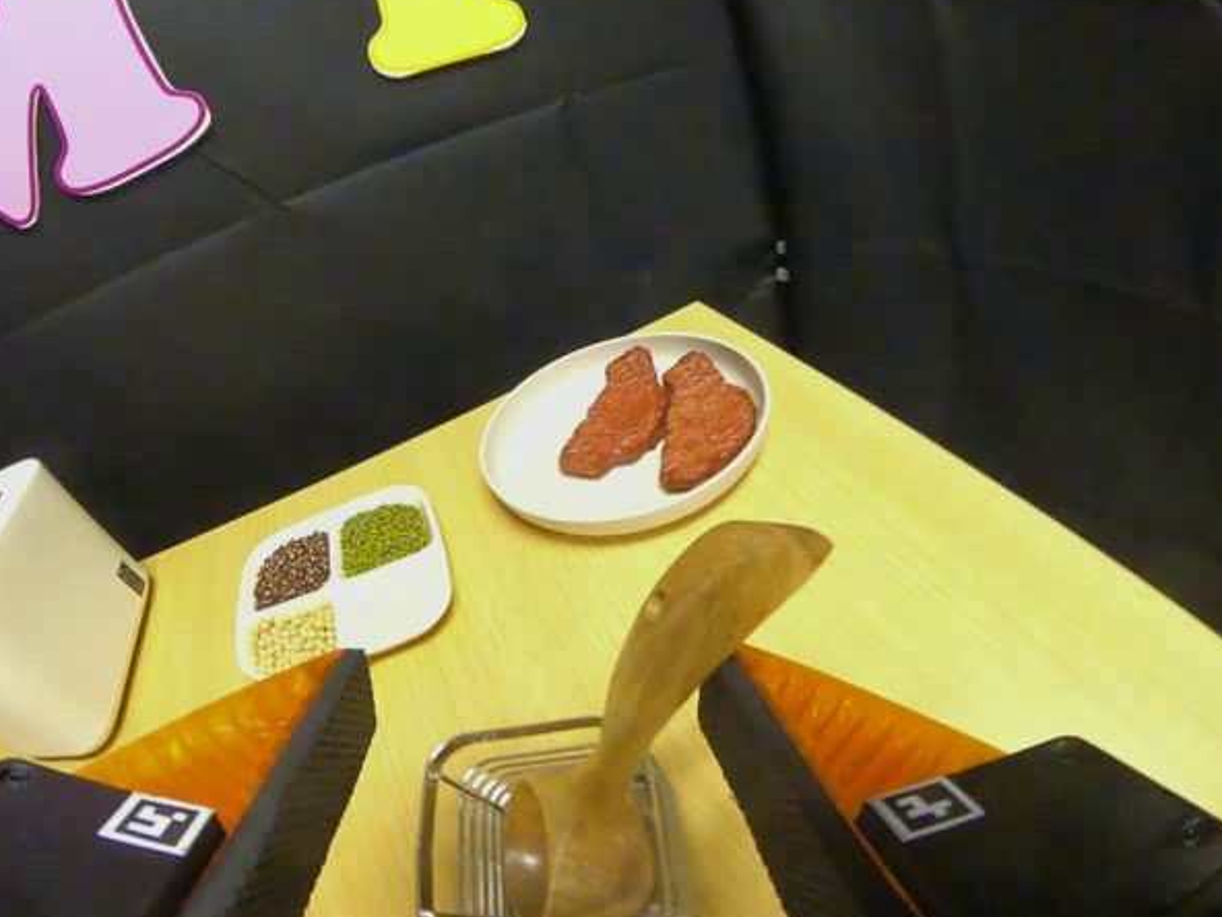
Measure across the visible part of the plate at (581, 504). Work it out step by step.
Real span ≈ 20.2 cm
Edge pixels: (486, 475), (768, 395)
Apparent span = √((768 − 486)² + (475 − 395)²) = 293 px
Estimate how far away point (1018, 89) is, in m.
0.472
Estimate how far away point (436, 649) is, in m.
0.344
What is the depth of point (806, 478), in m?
0.363
